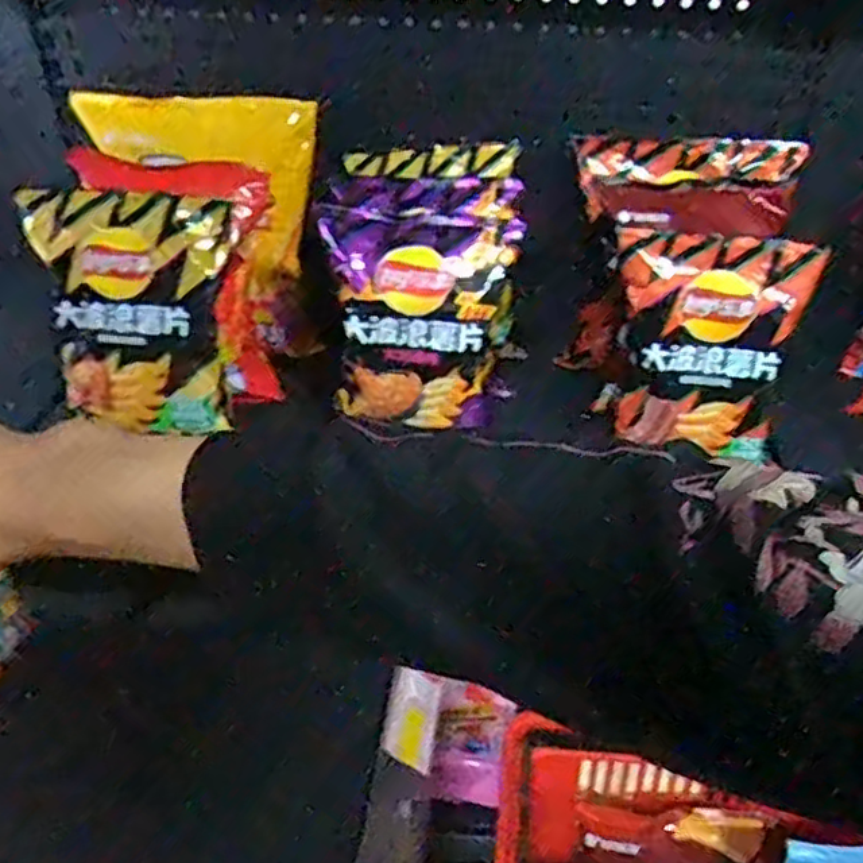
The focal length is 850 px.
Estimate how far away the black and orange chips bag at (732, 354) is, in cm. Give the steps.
Opposite edges: (721, 236), (721, 456)
True span: about 18.5 cm
Span in the image = 456 - 236 = 220 px
Distance = focal length * true span / span in the image = 850 * 18.5 / 220 = 71.5 cm
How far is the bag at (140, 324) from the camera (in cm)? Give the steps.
Opposite edges: (130, 192), (130, 429)
True span: about 20.0 cm
Span in the image = 429 - 192 = 237 px
Distance = focal length * true span / span in the image = 850 * 20.0 / 237 = 71.7 cm
